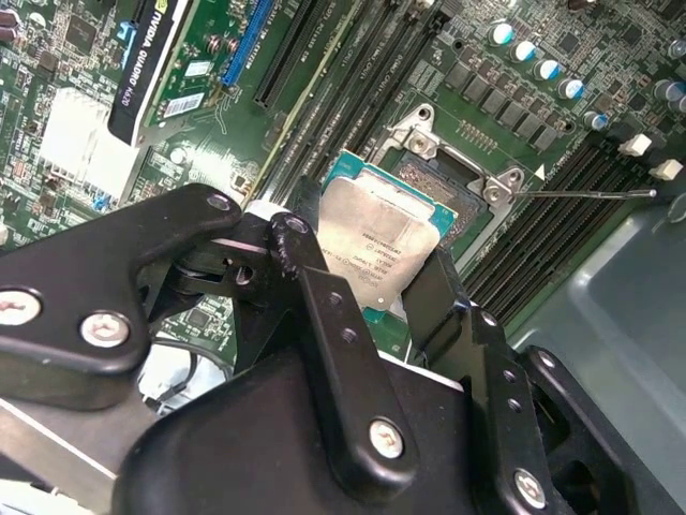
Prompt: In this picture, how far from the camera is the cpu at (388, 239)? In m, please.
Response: 0.146 metres.

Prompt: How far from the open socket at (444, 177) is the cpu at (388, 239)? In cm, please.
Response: 8.4 centimetres.

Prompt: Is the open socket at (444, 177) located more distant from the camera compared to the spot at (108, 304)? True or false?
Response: True.

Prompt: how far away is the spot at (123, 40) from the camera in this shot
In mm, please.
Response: 197 millimetres.

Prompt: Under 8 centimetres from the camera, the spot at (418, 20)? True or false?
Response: False.

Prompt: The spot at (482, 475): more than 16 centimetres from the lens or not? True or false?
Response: False.

